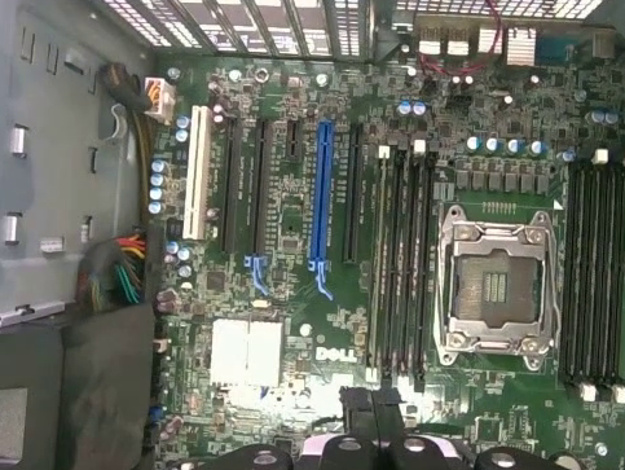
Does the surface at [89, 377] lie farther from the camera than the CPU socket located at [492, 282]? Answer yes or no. no
